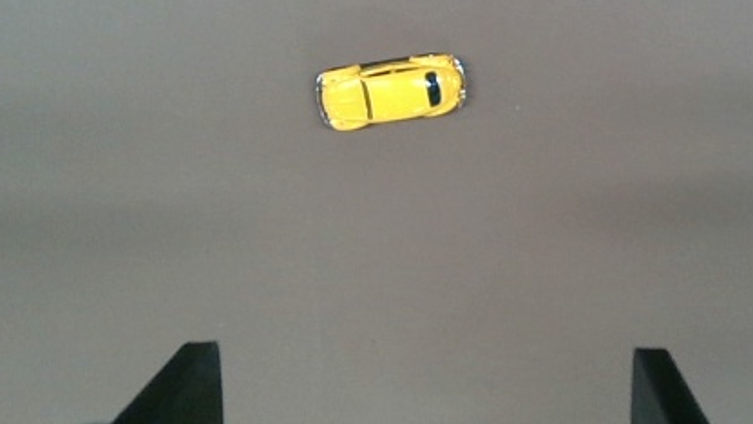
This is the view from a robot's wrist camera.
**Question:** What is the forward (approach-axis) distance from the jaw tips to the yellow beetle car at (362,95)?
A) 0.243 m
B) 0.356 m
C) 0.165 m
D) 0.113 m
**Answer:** B

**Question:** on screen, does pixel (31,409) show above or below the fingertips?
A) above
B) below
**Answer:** B

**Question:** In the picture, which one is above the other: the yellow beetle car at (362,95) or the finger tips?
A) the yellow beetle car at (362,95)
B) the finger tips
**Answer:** A

